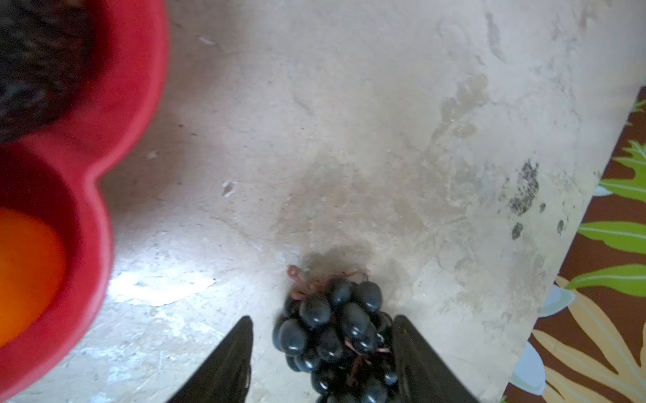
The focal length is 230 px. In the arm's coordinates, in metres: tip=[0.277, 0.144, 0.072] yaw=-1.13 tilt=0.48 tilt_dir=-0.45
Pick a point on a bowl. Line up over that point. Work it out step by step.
Bowl: pixel (55, 165)
Going straight down, the gripper lands at: (283, 264)
Gap right in the image: about -0.093 m
Gap up in the image: about 0.063 m
Image right, in the arm's axes = (cos(yaw), sin(yaw)) = (cos(-1.13), sin(-1.13)) = (0.427, -0.904)
Image up, in the arm's axes = (-sin(yaw), cos(yaw)) = (0.904, 0.427)
Move = gap right * image right + gap up * image up = -0.093 * (0.427, -0.904) + 0.063 * (0.904, 0.427) = (0.017, 0.111) m
Target = tip + move = (0.277, 0.144) + (0.017, 0.111) = (0.294, 0.255) m
Length of the move = sqrt(0.017^2 + 0.111^2) = 0.112 m
Lined up to begin with (within 0.02 m)? 0.112 >= 0.02, so no
